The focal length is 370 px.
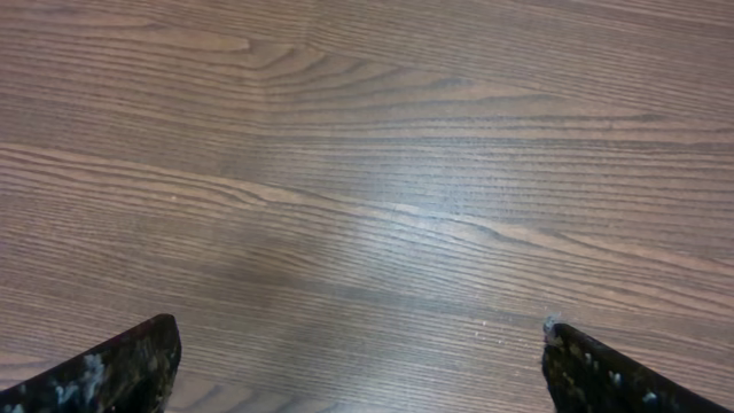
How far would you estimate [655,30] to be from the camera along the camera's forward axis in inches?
13.38

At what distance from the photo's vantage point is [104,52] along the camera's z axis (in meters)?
0.315

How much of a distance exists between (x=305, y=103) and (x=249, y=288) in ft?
0.525

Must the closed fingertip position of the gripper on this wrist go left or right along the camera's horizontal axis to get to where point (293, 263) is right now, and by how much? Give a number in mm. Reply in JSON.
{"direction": "left", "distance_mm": 60}

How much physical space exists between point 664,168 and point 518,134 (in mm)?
134

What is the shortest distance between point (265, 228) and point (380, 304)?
11.2 cm

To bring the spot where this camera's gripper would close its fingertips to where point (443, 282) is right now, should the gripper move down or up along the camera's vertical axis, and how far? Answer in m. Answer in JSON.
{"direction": "down", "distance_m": 0.028}

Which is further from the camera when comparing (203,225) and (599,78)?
(599,78)

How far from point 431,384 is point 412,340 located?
0.039 meters

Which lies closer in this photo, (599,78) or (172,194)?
(172,194)

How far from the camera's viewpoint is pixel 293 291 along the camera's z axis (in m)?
0.301

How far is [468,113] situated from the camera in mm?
323

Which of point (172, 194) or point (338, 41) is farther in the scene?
point (338, 41)

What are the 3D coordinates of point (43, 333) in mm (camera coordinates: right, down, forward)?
(-255, 99, 289)

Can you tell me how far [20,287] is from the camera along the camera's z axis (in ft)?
0.958

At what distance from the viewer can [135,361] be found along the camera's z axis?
0.077 meters

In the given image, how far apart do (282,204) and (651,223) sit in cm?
31.7

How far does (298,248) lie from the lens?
11.99 inches

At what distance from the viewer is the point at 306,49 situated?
0.323 metres

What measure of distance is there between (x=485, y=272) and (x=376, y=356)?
0.112 meters

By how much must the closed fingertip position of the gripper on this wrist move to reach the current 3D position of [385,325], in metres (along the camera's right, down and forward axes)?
(0.015, 0.062, 0.206)

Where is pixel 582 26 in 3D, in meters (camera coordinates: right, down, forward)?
(0.195, -0.165, 0.337)

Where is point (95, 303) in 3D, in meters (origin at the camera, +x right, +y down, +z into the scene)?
(-0.217, 0.076, 0.293)

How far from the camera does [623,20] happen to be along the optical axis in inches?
13.36

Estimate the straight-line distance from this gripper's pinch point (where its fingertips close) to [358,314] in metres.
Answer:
0.213
